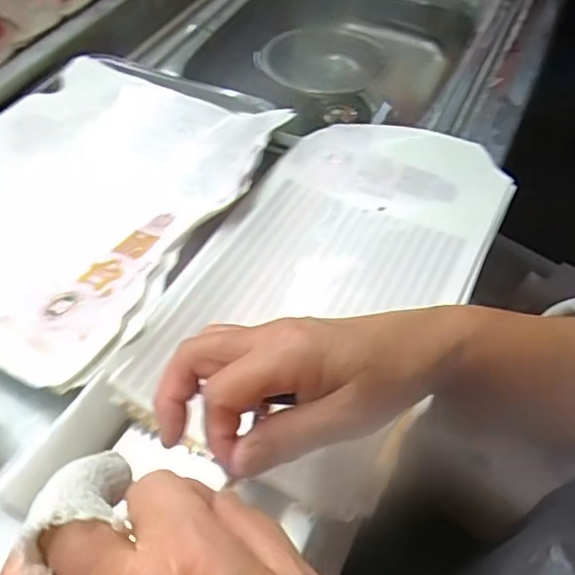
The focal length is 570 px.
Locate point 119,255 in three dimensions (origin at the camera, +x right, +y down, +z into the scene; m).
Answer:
(-0.129, -0.025, 0.439)

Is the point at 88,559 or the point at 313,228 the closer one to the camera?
the point at 88,559

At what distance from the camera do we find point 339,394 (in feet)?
0.82

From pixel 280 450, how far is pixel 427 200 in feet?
1.01

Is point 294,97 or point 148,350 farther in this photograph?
point 294,97

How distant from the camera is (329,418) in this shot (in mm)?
249

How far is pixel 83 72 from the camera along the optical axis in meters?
0.60

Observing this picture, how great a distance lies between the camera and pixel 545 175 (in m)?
1.02

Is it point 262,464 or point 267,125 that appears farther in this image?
point 267,125

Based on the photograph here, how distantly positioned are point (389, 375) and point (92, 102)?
1.588 feet

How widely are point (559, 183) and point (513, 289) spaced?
209 millimetres

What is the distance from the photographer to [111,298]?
1.324ft

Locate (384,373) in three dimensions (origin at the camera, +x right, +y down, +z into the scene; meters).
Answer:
(0.042, 0.037, 0.247)

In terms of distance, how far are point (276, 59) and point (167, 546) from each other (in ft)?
2.25

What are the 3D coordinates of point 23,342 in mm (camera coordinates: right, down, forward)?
(-180, 38, 389)

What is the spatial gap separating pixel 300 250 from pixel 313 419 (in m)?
0.23

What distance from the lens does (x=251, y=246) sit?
455 mm

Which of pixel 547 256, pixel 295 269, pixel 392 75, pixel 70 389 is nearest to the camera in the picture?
pixel 70 389

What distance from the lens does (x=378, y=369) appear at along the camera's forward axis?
247mm

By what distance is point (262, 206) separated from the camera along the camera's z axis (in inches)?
18.90

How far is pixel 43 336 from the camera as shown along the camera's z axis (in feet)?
1.28

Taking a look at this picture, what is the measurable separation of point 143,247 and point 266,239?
97 mm

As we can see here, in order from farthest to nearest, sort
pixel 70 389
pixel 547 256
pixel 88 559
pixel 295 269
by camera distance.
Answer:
pixel 547 256
pixel 295 269
pixel 70 389
pixel 88 559
